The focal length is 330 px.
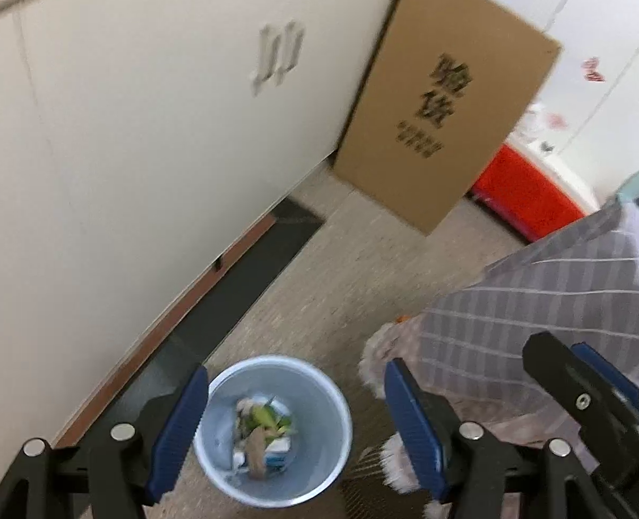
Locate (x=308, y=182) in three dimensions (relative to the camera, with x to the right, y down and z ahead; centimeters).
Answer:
(-3.8, -27.5, 114.7)

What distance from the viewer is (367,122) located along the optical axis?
1.004m

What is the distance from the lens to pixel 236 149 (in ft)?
1.874

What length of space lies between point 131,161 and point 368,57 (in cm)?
78.8

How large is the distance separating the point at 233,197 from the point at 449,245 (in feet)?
2.806

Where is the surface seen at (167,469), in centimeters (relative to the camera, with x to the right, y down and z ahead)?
(-3.8, 5.4, 6.4)

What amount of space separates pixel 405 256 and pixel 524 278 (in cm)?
75.4

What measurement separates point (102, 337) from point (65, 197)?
1.058 ft

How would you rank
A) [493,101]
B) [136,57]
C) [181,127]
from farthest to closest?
[493,101] > [181,127] > [136,57]

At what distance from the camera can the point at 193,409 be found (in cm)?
9.2

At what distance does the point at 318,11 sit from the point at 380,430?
0.939 meters

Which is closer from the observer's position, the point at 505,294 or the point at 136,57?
the point at 136,57

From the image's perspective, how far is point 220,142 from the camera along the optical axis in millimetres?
507

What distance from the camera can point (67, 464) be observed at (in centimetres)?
5.2

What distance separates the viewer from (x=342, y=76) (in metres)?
0.774

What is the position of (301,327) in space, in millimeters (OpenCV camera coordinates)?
(-47, 178, 842)

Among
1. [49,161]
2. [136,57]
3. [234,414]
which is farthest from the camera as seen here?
[234,414]

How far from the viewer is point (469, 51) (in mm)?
677

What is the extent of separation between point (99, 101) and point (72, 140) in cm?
4.8

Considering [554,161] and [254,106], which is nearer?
[254,106]

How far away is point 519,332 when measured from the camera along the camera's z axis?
31.5 centimetres

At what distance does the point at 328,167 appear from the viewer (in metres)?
1.228

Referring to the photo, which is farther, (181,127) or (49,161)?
(181,127)
